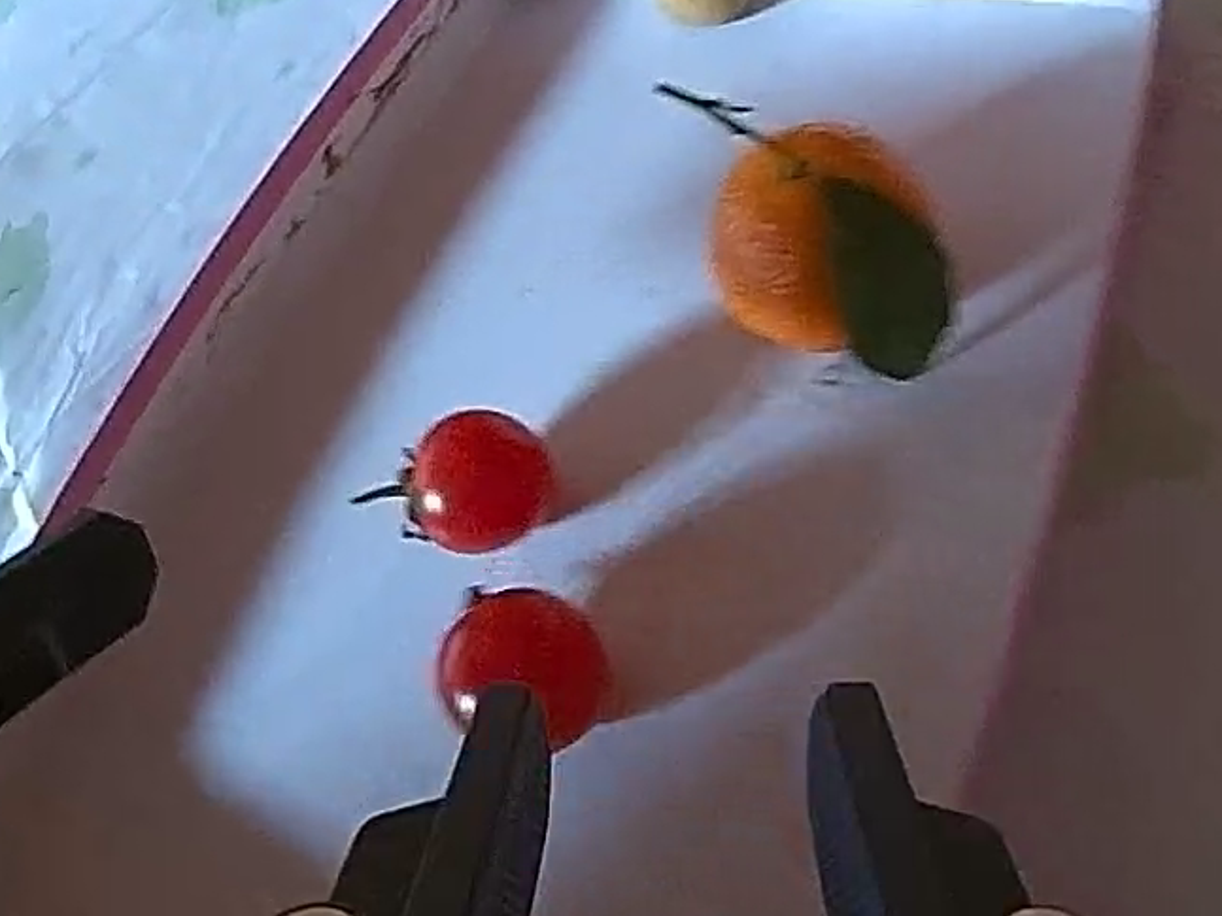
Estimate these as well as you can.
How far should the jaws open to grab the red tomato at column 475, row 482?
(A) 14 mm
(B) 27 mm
(B) 27 mm
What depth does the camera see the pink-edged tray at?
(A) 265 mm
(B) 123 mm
(A) 265 mm
